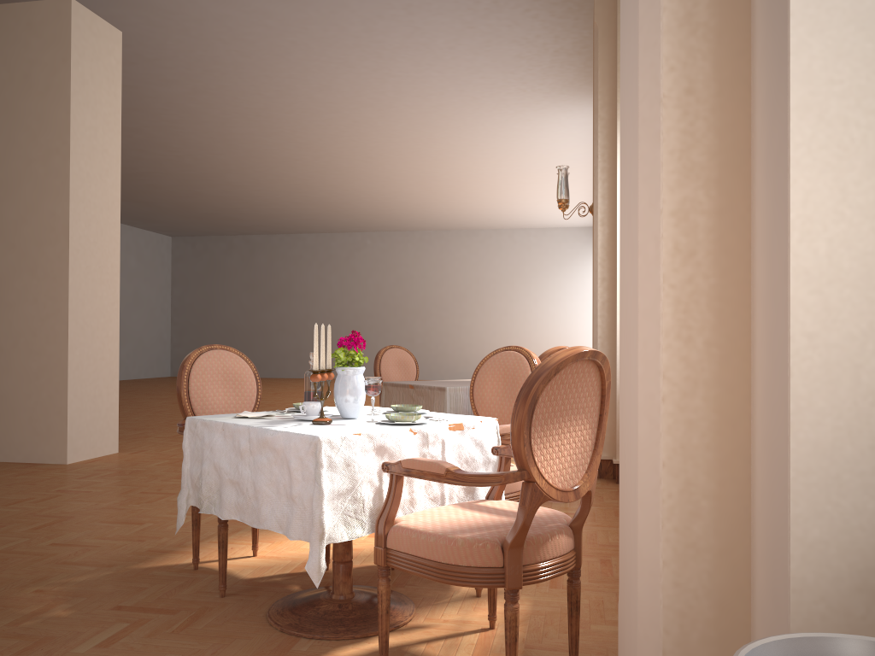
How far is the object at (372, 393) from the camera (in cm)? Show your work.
Edges: (373, 376), (373, 418)
Physical size ~ 15.2 cm
Apparent size = 418 - 376 = 42 px
Focal length ~ 760 px
Distance = focal length * physical size / apparent size = 760 * 15.2 / 42 = 275.0 cm
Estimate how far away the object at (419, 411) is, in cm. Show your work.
Edges: (382, 412), (430, 412)
Physical size ~ 17.7 cm
Apparent size = 430 - 382 = 48 px
Distance = focal length * physical size / apparent size = 760 * 17.7 / 48 = 280.2 cm
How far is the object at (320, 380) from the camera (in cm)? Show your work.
Edges: (322, 324), (321, 424)
Physical size ~ 32.1 cm
Apparent size = sqrt((322 - 321)**2 + (424 - 324)**2) = 100 px
Distance = focal length * physical size / apparent size = 760 * 32.1 / 100 = 244.0 cm
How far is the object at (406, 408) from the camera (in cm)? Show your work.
Edges: (390, 406), (422, 408)
Physical size ~ 11.8 cm
Apparent size = sqrt((422 - 390)**2 + (408 - 406)**2) = 32 px
Distance = focal length * physical size / apparent size = 760 * 11.8 / 32 = 280.2 cm
